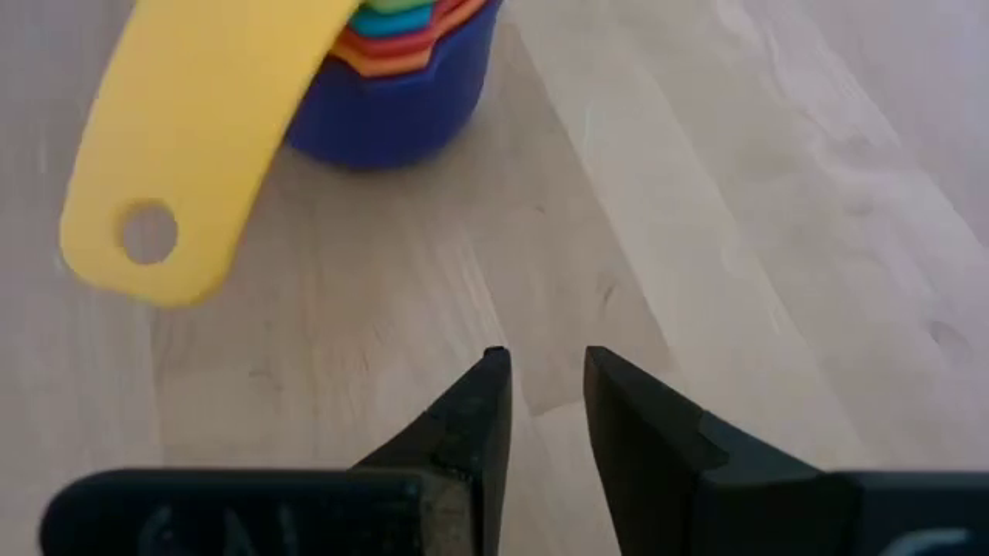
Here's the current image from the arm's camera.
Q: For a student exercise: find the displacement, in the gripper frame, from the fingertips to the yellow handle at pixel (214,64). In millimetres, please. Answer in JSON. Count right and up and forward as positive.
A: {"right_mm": -60, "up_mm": 61, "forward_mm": -1}
